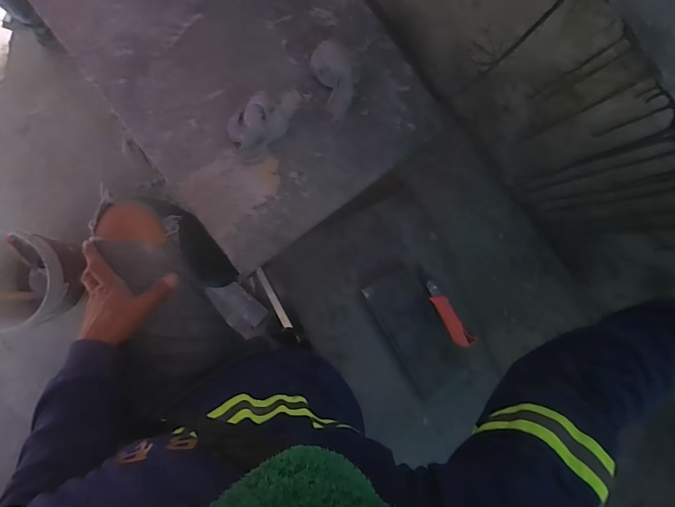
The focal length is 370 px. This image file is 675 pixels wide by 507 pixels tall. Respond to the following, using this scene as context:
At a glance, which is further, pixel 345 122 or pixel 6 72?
pixel 6 72

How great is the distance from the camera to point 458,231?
743mm

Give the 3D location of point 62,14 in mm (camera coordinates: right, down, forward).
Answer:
(-477, -414, 644)

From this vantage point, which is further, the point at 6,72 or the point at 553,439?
the point at 6,72

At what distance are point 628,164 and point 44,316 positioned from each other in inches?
56.48

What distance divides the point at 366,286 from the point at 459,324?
0.20 meters

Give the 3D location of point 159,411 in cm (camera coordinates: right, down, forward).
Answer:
(-23.1, 20.3, 47.9)

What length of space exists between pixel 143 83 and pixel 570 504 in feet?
2.65

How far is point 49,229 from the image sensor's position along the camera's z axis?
1.35 meters

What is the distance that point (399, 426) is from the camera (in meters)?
0.73

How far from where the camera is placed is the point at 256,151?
660mm

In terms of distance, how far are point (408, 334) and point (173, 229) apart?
17.94 inches

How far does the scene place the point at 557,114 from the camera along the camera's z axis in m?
0.53

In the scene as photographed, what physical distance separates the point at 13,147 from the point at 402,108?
56.70 inches

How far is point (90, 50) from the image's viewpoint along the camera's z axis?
64.3 centimetres

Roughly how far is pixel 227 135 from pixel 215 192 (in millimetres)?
104

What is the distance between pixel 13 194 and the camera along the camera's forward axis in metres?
1.33

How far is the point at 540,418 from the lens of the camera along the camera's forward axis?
0.38 meters

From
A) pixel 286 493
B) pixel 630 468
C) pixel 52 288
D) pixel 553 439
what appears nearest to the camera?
pixel 286 493

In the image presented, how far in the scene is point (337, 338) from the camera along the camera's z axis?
2.314 feet

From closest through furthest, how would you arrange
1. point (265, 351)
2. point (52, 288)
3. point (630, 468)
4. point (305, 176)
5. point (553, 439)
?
point (553, 439), point (265, 351), point (305, 176), point (630, 468), point (52, 288)

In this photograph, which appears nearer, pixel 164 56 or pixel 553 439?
pixel 553 439

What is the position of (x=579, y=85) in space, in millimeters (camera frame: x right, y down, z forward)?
(308, -214, 473)
